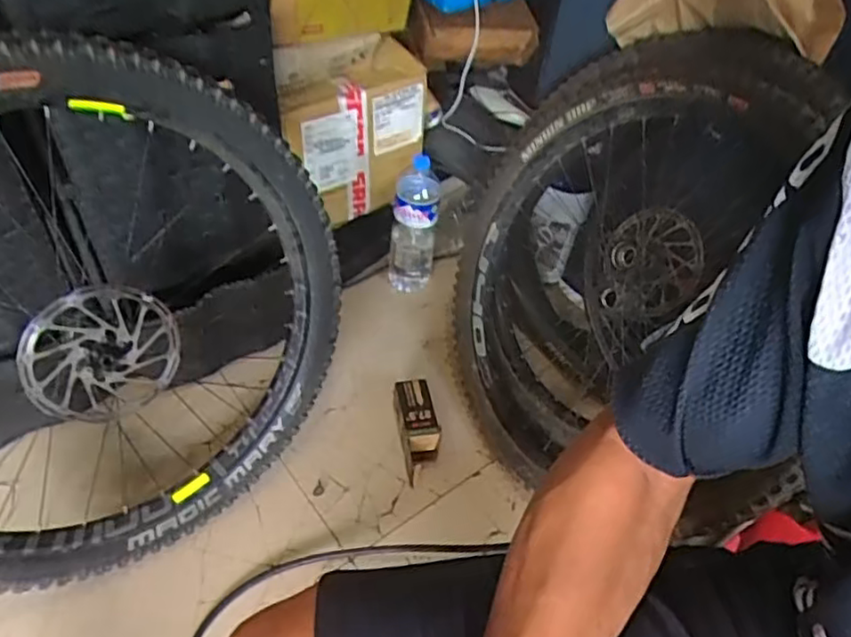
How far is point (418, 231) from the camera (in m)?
1.246
